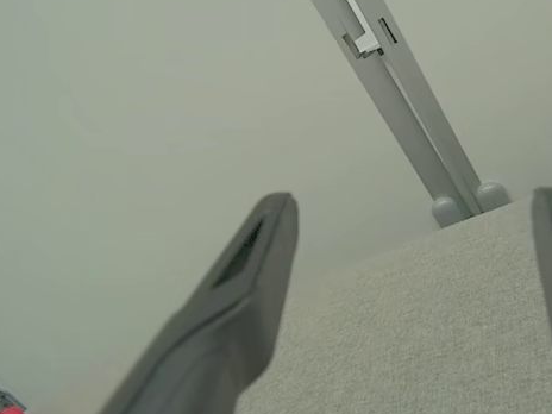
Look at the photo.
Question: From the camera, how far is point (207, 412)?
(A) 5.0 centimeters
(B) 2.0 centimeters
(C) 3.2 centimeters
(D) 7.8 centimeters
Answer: D

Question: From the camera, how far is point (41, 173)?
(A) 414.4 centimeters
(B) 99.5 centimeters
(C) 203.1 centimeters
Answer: B

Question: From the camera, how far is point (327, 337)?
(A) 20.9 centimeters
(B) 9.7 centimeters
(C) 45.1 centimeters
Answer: C

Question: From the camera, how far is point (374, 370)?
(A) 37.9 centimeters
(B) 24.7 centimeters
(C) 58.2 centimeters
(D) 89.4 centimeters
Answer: A

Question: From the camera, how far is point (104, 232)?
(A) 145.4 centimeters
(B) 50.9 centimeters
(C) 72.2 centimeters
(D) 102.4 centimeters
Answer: D

